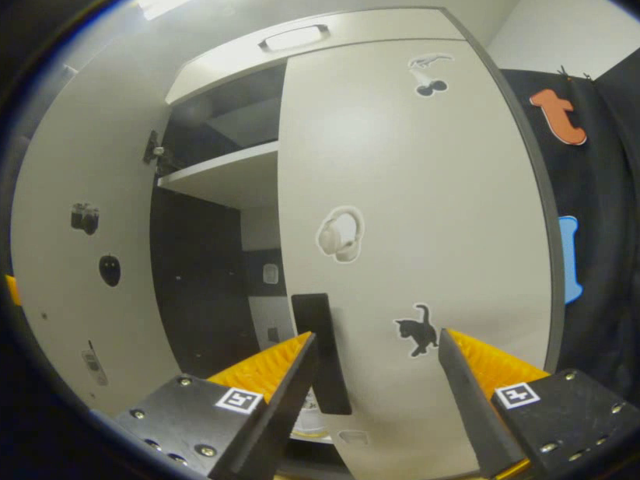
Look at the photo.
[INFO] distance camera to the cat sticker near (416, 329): 19 cm
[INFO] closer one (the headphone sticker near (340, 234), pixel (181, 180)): The headphone sticker near (340, 234)
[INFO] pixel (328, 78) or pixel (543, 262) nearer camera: Pixel (543, 262)
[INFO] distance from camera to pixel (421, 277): 19 cm
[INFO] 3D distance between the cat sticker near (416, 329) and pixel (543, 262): 14 cm
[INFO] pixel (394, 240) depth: 20 cm
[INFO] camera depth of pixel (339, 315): 21 cm
